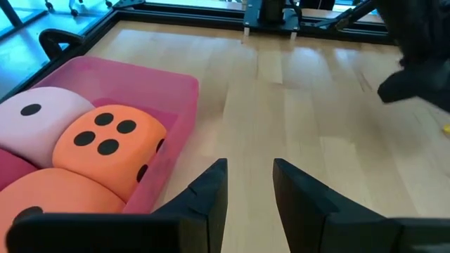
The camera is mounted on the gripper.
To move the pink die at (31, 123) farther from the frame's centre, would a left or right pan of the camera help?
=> right
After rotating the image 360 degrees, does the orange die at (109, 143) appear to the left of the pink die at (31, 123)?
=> no
